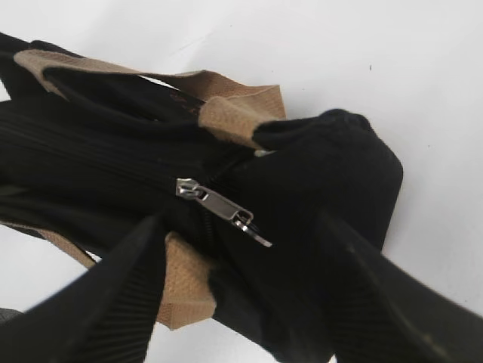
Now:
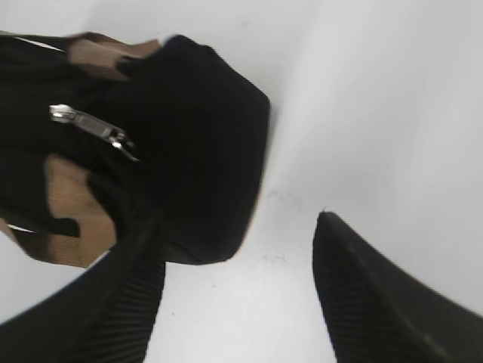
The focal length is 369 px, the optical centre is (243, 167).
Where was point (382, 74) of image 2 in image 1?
out of view
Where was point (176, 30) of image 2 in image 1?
[297, 76]
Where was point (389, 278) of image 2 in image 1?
on the gripper
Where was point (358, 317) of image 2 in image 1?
on the gripper
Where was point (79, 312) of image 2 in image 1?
on the gripper
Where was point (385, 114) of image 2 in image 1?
out of view
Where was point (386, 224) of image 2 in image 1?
out of view
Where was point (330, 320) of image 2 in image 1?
on the gripper
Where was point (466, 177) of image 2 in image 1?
out of view
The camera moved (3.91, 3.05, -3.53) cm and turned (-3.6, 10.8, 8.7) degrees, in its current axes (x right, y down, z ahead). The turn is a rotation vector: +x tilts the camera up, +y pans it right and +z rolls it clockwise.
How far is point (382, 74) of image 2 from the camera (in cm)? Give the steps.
Match in image 1: out of view, so can't triangulate
Depth by eye: about 33.8 cm
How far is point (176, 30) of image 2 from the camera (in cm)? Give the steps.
Match in image 1: (297, 76)
Lens distortion: small
Corrected for the turn = (297, 76) rotated by (3.6, -10.8, -8.7) degrees = (211, 50)
Parallax in x = 211 - 176 = 35 px
Pixels from centre = 211 - 243 = -32 px
Depth = (focal length * move right - pixels from centre * move ahead) / parallax = (369 * 3.91 - (-32) * (-3.53)) / 35 = (1442.79 - 112.96) / 35 = 1329.83 / 35 = 38.0 cm
